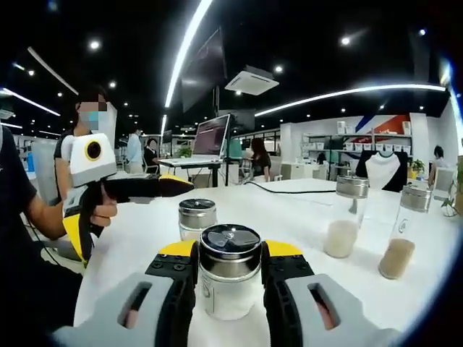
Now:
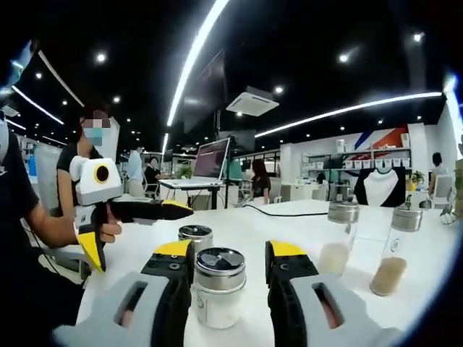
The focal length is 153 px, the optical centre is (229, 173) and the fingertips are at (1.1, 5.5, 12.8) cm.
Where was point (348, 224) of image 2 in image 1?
[353, 204]
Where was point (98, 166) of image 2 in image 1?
[89, 142]
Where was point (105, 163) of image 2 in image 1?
[96, 138]
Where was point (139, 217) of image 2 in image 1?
[135, 196]
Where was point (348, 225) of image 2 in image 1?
[353, 204]
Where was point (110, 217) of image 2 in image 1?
[105, 198]
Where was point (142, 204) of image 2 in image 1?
[137, 181]
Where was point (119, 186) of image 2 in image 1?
[112, 163]
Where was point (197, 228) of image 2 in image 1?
[198, 202]
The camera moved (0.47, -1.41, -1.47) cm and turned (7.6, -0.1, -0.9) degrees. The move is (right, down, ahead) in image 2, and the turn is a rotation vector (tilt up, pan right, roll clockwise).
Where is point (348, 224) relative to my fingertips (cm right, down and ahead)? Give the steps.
Same point in image 1: (353, 204)
Lens distortion: too large to triangulate
Estimated depth ≈ 15.7 cm
Right of the camera ≈ 16.5 cm
Down from the camera ≈ 7.2 cm
From the fingertips = (right, down, depth) - fingertips = (16.5, 7.2, 15.7) - (1.1, 5.5, 12.8) = (15.4, 1.7, 2.9) cm
Between the fingers? no
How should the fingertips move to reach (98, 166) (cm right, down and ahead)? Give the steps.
Same point in image 1: (89, 142)
Lens distortion: too large to triangulate
Estimated depth ≈ 15.9 cm
Right of the camera ≈ -18.7 cm
Down from the camera ≈ -1.0 cm
From the fingertips = (right, down, depth) - fingertips = (-18.7, -1.0, 15.9) - (1.1, 5.5, 12.8) = (-19.8, -6.5, 3.1) cm
Between the fingers? no
